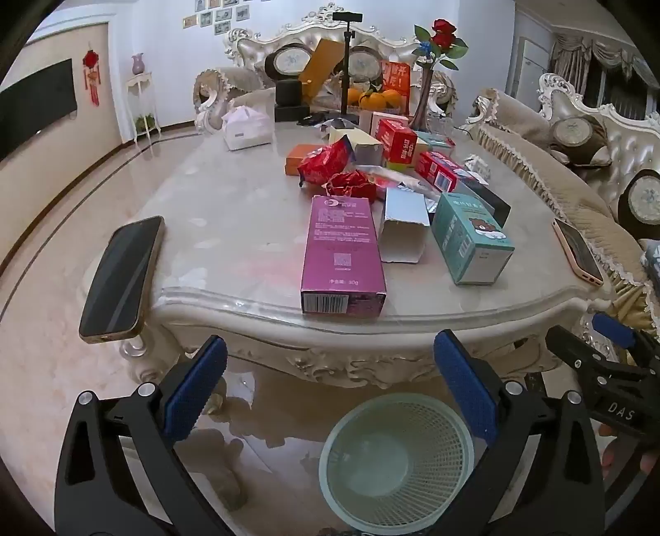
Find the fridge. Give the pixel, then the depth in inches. not in the image
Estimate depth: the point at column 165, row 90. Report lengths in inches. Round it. 84
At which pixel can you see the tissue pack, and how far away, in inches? column 245, row 128, 17 inches
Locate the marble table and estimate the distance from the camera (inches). column 231, row 231, 10 inches
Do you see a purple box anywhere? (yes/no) yes
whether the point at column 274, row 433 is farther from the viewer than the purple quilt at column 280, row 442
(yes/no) not visible
